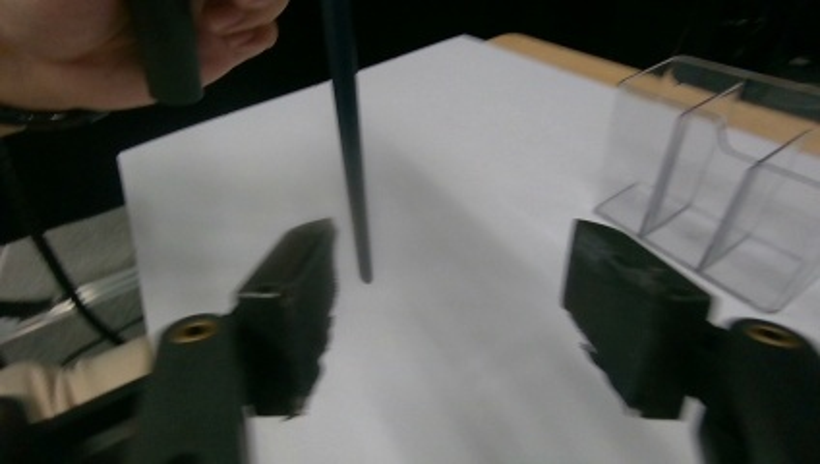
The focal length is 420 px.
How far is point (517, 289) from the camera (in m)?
0.276
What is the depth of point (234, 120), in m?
0.515
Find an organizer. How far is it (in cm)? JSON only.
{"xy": [710, 190], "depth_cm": 23.5}
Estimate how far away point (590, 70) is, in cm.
53.9
